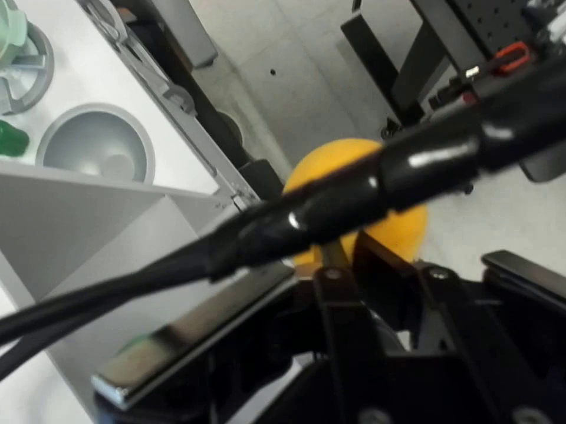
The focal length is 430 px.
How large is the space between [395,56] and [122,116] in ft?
3.417

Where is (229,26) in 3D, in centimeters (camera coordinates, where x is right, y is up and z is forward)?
(-18.0, 62.6, 145.0)

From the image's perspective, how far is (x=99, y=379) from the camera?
3.36 inches

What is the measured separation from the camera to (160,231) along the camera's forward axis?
37.2 cm

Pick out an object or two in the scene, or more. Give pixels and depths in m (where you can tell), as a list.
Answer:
- black cable [338, 213]
- floor [303, 88]: 1.420 m

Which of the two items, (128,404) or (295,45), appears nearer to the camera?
(128,404)

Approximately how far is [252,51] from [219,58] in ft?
0.382

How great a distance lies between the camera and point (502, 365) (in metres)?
0.083

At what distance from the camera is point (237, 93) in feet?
4.745

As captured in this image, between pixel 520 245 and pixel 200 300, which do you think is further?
pixel 520 245

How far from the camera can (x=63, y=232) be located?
312 mm

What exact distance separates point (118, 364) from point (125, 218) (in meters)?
0.287

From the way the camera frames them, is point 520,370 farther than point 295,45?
No

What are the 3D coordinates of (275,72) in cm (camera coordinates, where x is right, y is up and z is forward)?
(-2.7, 46.2, 143.2)

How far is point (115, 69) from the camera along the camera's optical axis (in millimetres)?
541

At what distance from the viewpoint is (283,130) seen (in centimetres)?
142.7

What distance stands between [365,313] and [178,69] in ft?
3.176

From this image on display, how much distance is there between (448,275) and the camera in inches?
5.07
